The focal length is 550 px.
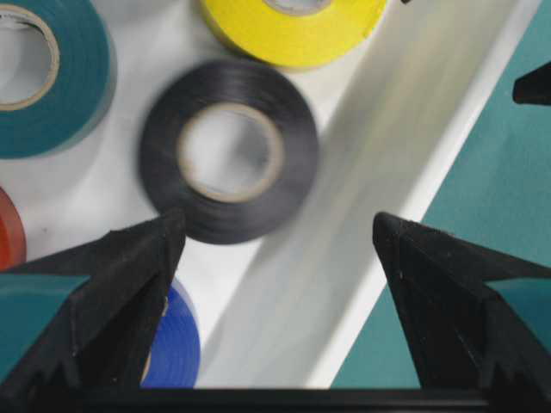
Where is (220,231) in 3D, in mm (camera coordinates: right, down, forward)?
(-17, 11, 206)

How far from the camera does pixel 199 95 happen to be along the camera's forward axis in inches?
7.94

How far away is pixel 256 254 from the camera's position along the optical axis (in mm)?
232

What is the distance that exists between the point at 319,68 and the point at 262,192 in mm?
62

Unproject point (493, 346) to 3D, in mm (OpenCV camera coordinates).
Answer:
(37, 23, 89)

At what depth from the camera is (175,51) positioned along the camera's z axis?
0.720 ft

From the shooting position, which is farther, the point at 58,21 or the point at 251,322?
the point at 251,322

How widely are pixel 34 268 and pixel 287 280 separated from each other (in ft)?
0.443

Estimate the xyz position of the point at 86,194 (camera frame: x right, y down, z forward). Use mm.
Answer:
(-72, -3, 219)

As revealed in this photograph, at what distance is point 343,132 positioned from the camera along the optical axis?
23.4cm

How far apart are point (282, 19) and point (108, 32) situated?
6.4 cm

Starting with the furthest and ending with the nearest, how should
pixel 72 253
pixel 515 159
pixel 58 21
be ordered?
pixel 515 159 > pixel 58 21 > pixel 72 253

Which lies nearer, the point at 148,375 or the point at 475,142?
the point at 148,375

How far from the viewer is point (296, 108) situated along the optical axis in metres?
0.206

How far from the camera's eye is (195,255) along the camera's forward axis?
228mm

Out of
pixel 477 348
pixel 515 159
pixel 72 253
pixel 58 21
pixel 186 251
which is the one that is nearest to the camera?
pixel 477 348

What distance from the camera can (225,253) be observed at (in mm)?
230

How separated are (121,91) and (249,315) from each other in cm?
10.6

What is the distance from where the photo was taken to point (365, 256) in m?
0.203

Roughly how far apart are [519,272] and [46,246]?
0.580 ft

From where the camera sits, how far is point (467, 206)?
0.248 meters

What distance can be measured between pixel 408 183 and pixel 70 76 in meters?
0.128
